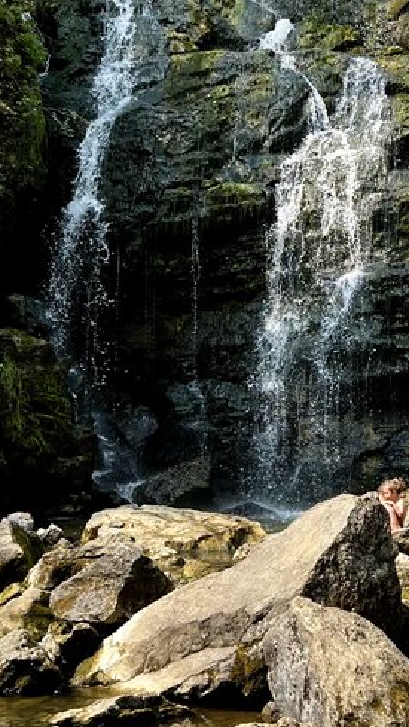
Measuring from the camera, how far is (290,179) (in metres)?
19.1

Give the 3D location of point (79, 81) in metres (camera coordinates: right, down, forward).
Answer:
(-2.67, -6.01, 21.52)

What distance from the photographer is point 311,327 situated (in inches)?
713

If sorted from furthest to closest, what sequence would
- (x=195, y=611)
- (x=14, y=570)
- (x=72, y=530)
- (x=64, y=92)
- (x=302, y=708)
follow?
(x=64, y=92), (x=72, y=530), (x=14, y=570), (x=195, y=611), (x=302, y=708)

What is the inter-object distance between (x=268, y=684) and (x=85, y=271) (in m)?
13.0

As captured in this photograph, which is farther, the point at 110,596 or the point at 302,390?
the point at 302,390

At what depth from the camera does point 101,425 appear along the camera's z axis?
1848cm

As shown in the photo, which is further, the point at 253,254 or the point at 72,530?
the point at 253,254

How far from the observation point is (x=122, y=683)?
8.07m

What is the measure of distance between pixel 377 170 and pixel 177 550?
980 centimetres

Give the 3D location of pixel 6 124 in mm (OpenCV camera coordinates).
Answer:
(-3381, -4098, 17450)

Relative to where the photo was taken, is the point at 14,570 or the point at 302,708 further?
the point at 14,570

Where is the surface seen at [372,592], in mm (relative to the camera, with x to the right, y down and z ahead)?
(1220, 1626, 7707)

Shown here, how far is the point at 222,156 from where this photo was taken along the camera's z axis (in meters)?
19.6

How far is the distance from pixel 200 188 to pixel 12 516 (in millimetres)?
8575

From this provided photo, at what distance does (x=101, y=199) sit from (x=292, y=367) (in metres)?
4.95

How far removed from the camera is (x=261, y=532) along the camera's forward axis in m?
12.7

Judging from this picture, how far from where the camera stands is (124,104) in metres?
20.7

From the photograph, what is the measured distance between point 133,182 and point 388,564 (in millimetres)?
13083

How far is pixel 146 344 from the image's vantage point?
1921 cm

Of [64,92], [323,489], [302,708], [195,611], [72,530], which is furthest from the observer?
[64,92]

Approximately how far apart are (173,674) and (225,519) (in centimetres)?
518

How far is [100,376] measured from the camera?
62.2 feet
